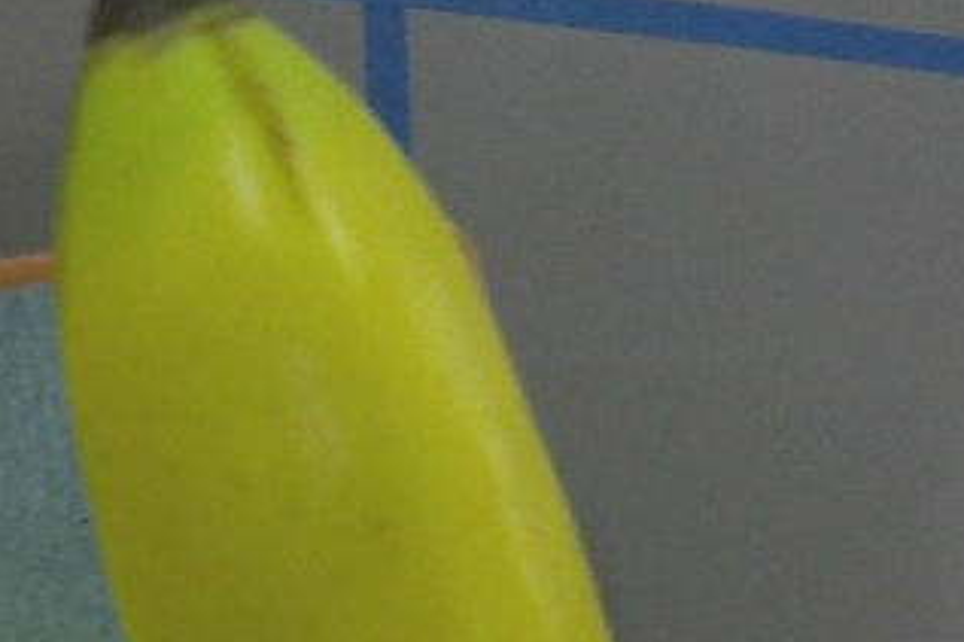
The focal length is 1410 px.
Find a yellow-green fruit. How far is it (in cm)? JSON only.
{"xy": [342, 555], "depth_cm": 11.6}
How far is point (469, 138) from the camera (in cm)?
31.8
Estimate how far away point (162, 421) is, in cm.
12.1
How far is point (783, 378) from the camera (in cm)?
34.3
